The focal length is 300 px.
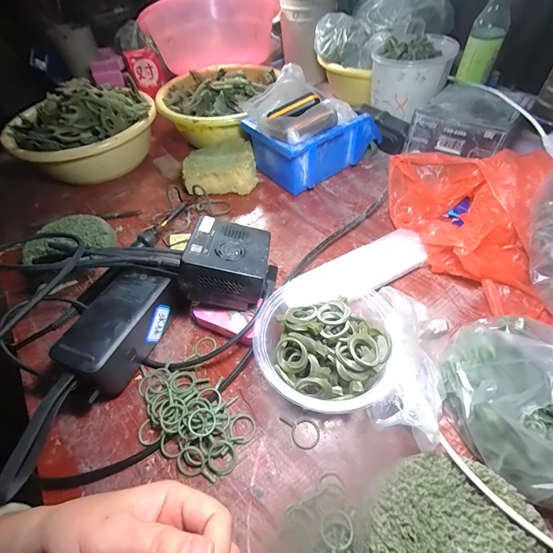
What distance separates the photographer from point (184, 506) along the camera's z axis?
192mm

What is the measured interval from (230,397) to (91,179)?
1.399 feet

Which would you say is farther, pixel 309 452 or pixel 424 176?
pixel 424 176

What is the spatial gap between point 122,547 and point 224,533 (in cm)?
5.5

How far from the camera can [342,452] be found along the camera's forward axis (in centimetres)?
24.2

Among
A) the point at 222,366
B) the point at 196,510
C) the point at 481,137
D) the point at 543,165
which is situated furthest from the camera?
the point at 481,137

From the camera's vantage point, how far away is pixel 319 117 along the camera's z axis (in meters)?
0.360

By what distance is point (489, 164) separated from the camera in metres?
0.339

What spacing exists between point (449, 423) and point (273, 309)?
0.170 meters

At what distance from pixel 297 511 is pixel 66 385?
7.99 inches

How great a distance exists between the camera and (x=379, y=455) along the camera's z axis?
238 mm

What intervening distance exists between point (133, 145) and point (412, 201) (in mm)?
418

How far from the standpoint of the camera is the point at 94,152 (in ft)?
1.438

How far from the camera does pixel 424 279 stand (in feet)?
1.114

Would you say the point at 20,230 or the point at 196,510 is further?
the point at 20,230

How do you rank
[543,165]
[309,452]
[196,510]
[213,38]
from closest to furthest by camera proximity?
1. [196,510]
2. [309,452]
3. [543,165]
4. [213,38]

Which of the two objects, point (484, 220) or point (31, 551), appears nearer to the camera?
point (31, 551)

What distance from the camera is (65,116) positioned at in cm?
43.0

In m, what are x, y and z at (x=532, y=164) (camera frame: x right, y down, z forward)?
(0.281, -0.123, 0.334)

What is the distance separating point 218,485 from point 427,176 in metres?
0.413

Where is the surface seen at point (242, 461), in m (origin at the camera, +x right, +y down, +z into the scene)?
(-0.027, 0.146, 0.240)

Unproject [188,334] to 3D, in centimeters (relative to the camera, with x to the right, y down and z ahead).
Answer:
(-9.2, 6.0, 31.7)

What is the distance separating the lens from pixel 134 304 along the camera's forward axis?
28.1 centimetres
